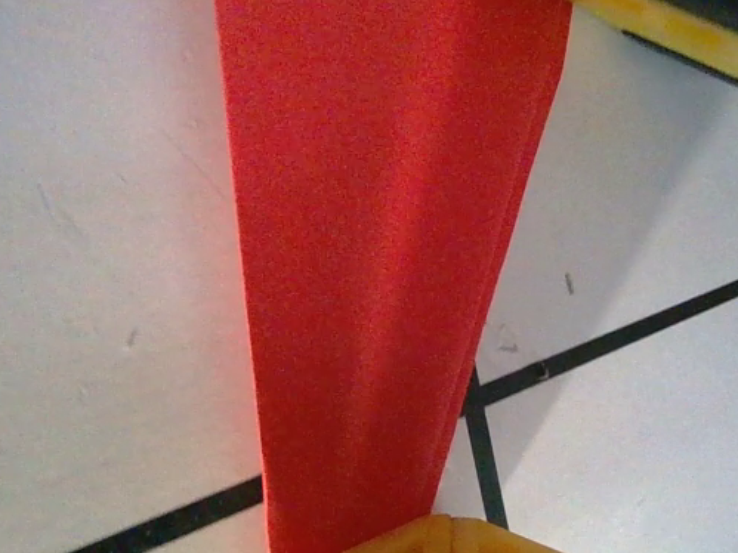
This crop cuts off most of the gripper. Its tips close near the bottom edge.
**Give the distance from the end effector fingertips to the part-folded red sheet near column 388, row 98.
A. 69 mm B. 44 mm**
A. 69 mm

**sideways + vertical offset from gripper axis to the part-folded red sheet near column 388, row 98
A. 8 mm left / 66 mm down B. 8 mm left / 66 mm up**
B. 8 mm left / 66 mm up

